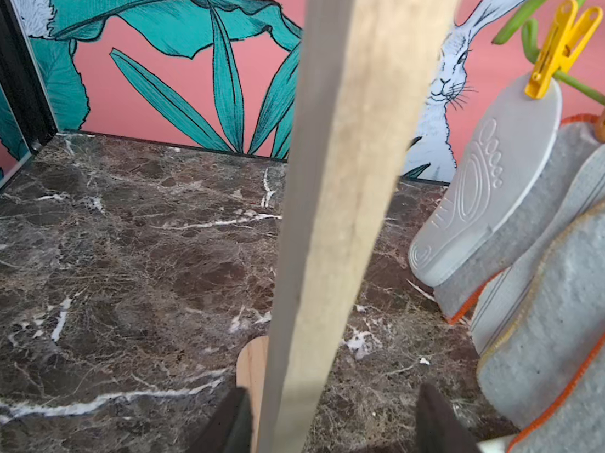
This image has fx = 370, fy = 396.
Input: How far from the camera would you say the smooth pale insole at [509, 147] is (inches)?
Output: Roughly 9.3 inches
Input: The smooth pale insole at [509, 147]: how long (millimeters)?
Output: Roughly 157 millimeters
